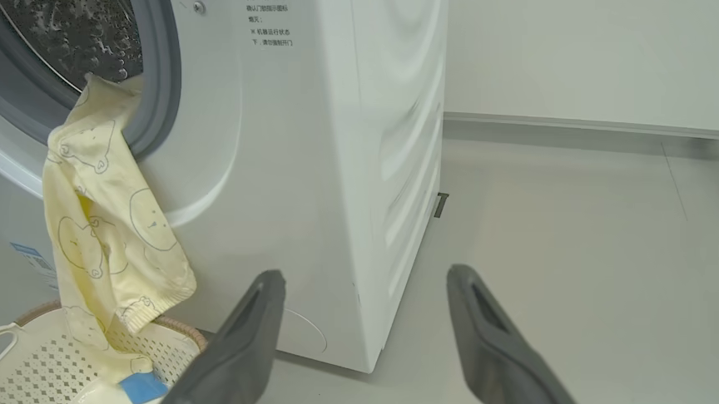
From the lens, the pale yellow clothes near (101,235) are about 46.7 cm away.
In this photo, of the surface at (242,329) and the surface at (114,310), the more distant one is the surface at (114,310).
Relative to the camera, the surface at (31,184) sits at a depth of 50.1 cm.
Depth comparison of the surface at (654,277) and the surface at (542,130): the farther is the surface at (542,130).
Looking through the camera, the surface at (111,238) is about 46.5 cm away.
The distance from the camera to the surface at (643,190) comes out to 77.9 cm.
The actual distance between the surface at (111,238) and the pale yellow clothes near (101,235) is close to 1.2 cm.
